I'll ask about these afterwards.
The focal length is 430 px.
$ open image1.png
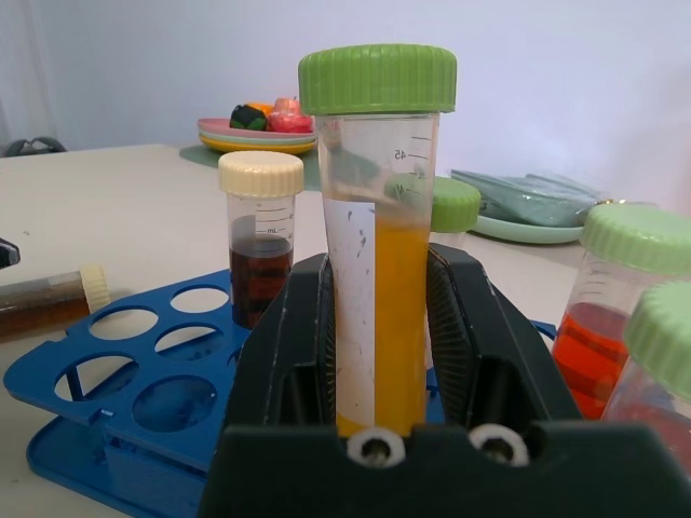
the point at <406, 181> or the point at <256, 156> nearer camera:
point at <406, 181>
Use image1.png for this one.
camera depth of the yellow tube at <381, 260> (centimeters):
8.7
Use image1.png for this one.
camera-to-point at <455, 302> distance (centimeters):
7.8
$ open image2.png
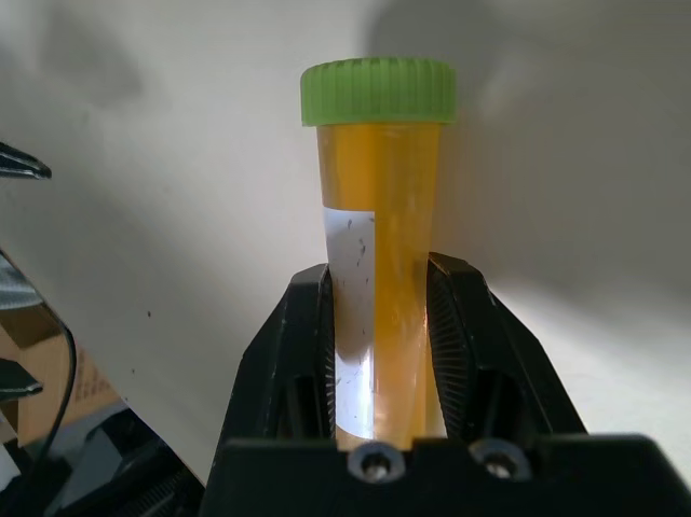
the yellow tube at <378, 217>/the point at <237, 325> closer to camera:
yellow tube at <378, 217>
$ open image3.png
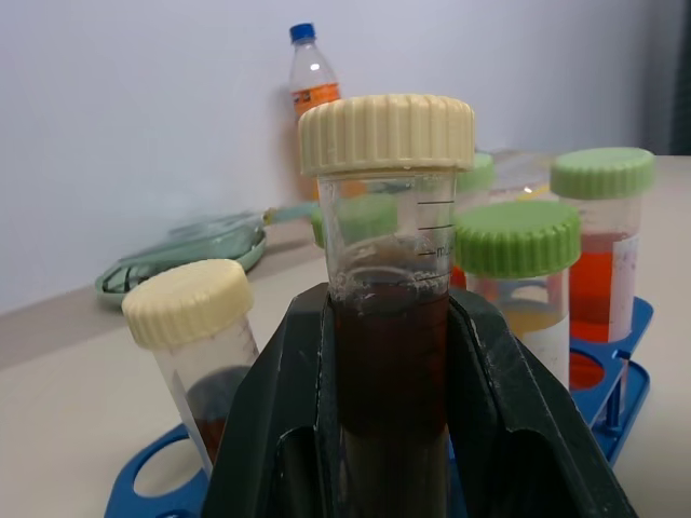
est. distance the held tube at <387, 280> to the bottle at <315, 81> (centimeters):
50.5
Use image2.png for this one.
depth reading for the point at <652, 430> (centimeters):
9.7
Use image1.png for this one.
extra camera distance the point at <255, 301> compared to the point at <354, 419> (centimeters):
8.2
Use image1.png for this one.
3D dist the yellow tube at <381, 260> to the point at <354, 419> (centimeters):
4.2
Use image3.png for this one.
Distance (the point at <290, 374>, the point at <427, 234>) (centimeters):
3.4
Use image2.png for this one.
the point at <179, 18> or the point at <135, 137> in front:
point at <179, 18>
